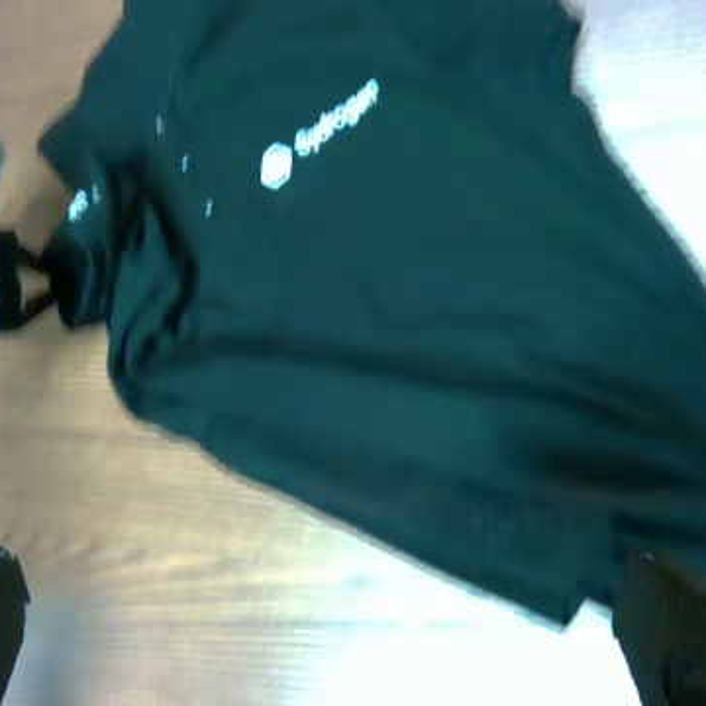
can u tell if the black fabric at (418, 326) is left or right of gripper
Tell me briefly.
From what I can see, right.
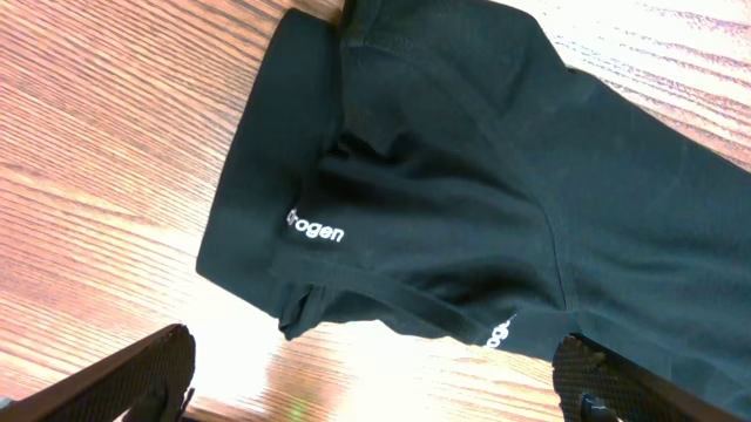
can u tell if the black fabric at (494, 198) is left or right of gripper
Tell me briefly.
From what I can see, right.
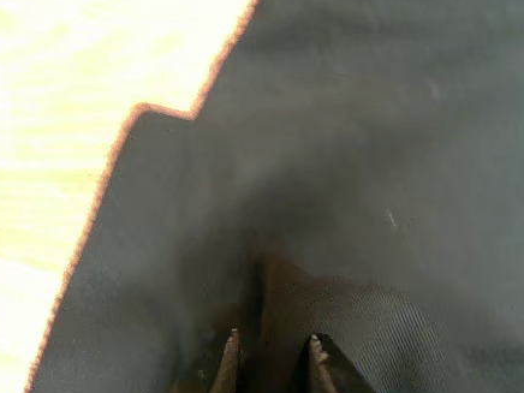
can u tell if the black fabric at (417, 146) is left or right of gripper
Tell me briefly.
From what I can see, right.
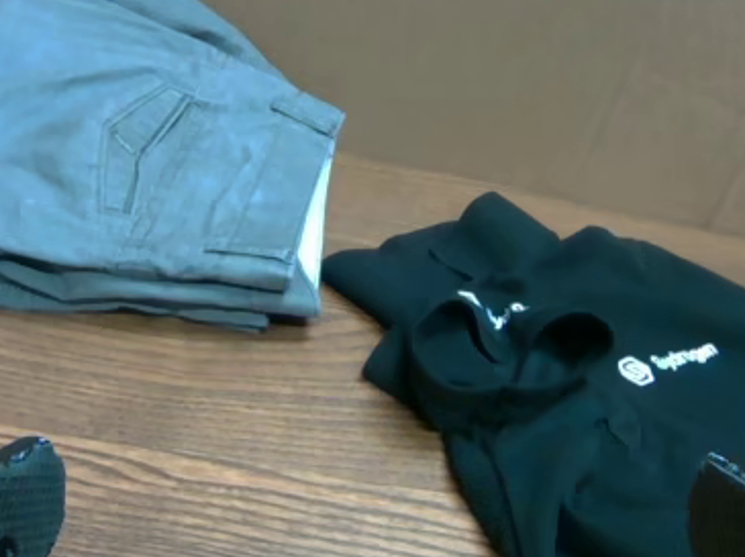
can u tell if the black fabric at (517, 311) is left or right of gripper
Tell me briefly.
From what I can see, right.
